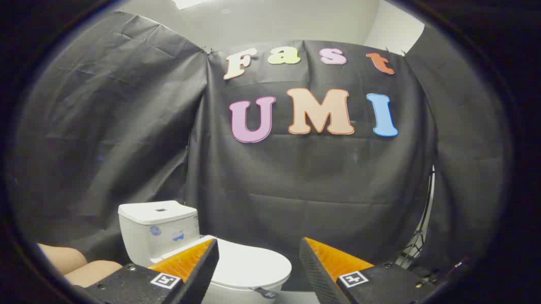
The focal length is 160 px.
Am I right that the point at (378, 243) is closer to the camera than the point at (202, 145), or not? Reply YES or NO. YES
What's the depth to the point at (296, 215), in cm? 73.3 centimeters
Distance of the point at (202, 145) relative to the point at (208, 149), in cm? 5.4 centimeters
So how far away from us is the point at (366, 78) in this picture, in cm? 82.9 centimeters
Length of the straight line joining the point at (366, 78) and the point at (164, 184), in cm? 142.6 centimeters
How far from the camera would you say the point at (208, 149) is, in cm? 95.2 centimeters
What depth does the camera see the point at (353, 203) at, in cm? 68.1 centimeters
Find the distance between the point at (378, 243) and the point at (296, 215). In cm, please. 50.3 centimeters
